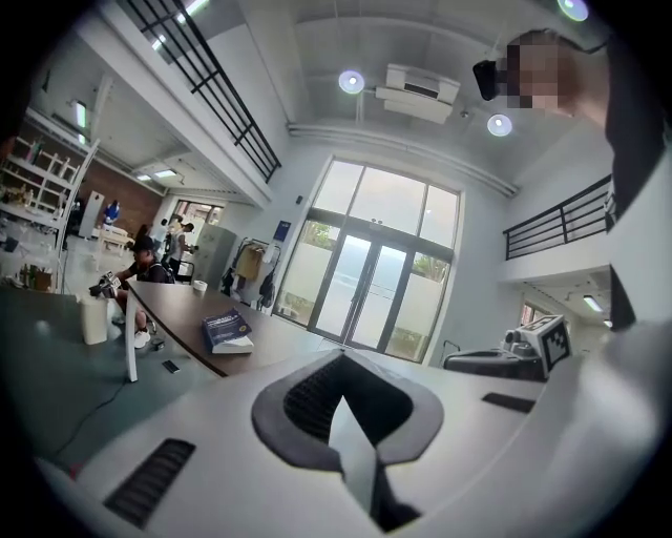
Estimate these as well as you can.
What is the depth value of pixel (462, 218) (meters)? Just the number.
3.055
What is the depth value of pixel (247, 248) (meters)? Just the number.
2.936
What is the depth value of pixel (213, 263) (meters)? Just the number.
3.028
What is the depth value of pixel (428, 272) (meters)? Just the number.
3.234
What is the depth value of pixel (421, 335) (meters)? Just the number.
3.071
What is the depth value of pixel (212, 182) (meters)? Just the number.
3.189
